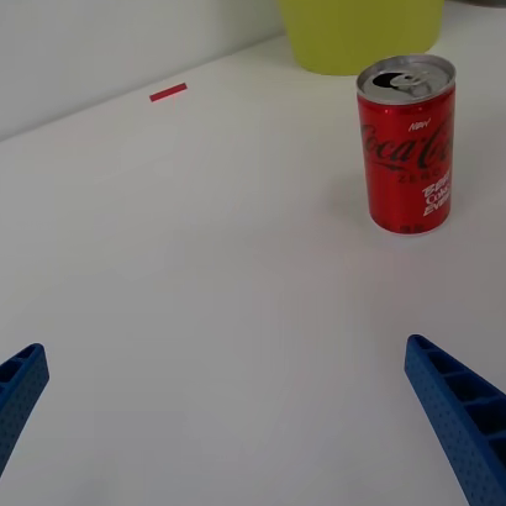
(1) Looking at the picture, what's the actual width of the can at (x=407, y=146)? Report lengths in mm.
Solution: 49
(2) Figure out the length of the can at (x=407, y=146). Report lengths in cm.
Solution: 10.8
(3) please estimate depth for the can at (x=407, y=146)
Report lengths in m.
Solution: 0.265
